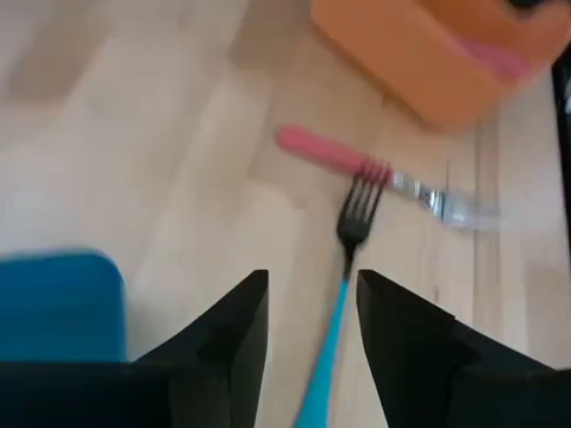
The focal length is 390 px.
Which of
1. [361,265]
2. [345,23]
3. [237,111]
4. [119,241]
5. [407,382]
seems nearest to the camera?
[407,382]

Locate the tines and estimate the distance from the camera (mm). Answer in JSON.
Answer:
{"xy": [359, 208], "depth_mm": 296}

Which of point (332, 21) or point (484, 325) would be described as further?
point (332, 21)

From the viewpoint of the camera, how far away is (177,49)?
31.6cm

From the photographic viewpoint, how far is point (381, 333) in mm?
86

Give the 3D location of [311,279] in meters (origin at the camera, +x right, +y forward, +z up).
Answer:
(0.017, 0.266, -0.046)

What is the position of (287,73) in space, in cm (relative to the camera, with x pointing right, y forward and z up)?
(0.1, 33.4, 12.2)

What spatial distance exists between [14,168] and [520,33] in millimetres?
419

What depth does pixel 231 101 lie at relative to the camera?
0.308 meters

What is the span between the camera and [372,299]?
0.297ft

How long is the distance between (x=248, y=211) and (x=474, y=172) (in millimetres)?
206

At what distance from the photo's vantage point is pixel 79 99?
0.910 ft

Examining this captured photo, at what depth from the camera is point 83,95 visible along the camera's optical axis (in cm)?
28.0

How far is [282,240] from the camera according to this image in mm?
272

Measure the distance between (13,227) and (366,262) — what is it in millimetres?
234

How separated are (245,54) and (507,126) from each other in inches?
10.11

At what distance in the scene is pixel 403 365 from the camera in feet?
0.249
